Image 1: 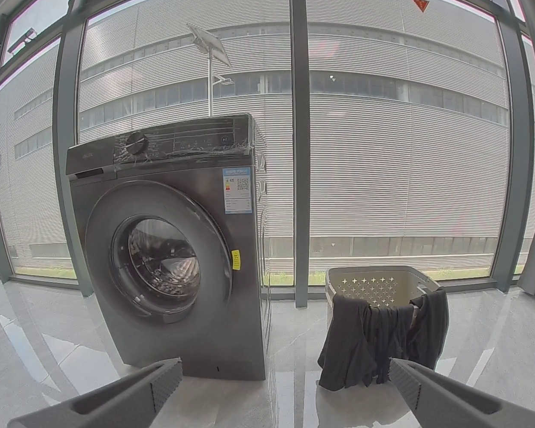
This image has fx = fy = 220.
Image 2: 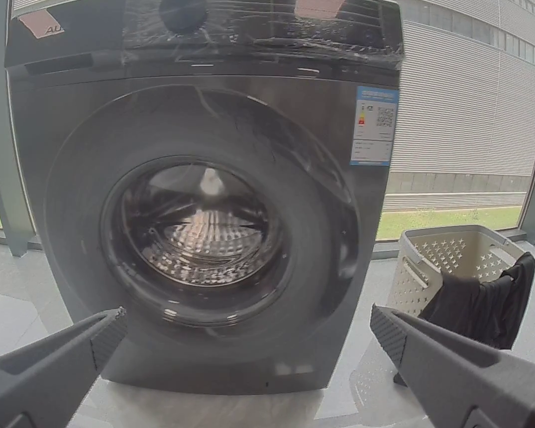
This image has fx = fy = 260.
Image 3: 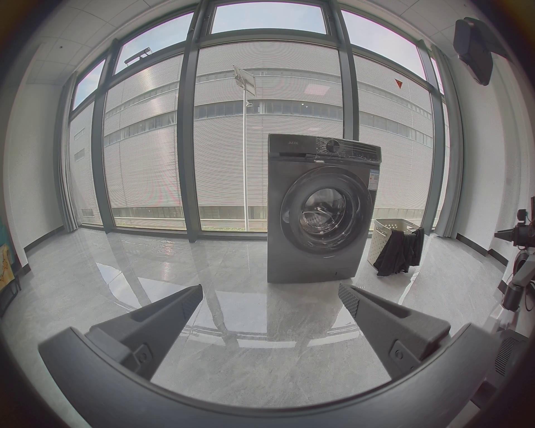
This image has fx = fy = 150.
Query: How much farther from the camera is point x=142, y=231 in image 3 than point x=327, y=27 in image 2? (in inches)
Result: 44.5
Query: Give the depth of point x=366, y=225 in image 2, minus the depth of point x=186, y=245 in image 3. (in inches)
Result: -34.0
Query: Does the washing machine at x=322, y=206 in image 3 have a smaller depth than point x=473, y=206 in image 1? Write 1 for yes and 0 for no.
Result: 1
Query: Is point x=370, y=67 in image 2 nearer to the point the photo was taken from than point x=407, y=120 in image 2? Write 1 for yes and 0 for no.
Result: 1
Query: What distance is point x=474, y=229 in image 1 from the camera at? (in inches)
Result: 44.2
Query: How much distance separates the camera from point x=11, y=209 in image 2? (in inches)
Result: 33.9
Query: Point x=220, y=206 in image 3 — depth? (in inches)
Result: 54.1
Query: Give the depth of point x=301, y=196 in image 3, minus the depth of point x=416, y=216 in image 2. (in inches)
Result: -22.8
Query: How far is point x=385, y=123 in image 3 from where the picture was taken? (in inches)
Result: 41.8
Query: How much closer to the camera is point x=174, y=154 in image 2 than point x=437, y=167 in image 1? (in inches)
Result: 30.9
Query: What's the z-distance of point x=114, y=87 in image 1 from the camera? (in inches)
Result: 45.4
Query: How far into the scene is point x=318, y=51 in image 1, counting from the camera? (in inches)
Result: 40.1
